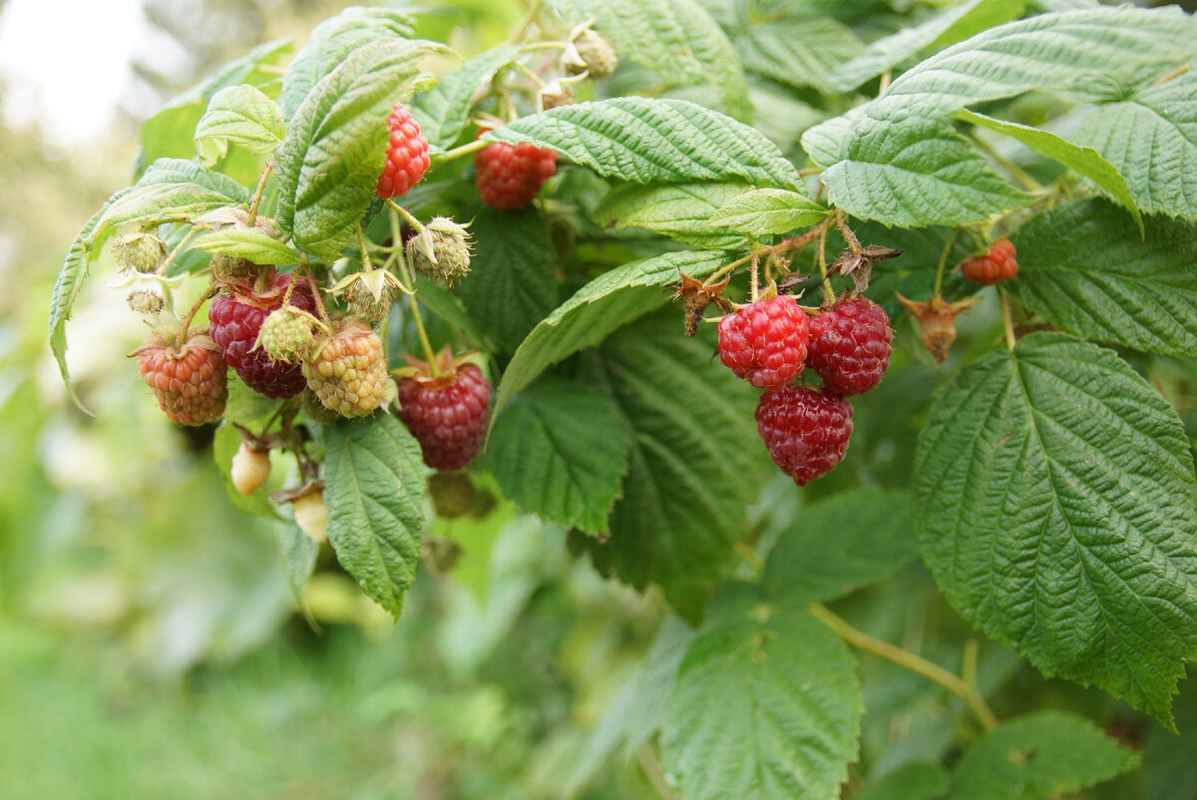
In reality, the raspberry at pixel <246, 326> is 0.8 inches wide.
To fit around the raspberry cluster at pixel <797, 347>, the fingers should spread 1.4 inches.
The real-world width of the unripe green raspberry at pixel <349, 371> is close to 0.6 inches.
